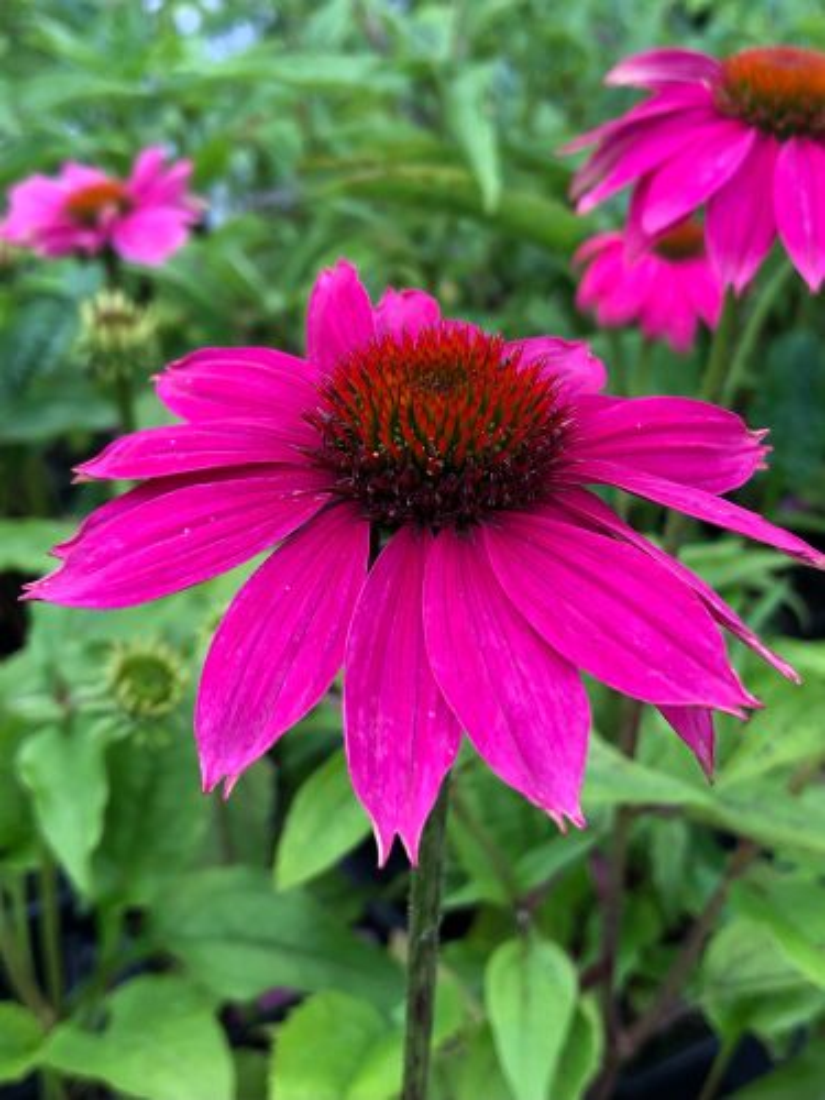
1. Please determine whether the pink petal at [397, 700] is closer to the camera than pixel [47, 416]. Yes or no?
Yes
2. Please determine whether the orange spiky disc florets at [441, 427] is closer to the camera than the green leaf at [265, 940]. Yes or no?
Yes
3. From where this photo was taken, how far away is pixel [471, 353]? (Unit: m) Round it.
0.28
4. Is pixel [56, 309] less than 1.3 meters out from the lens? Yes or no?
Yes
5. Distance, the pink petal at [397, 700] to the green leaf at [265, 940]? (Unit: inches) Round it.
6
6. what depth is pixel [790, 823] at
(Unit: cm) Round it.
32
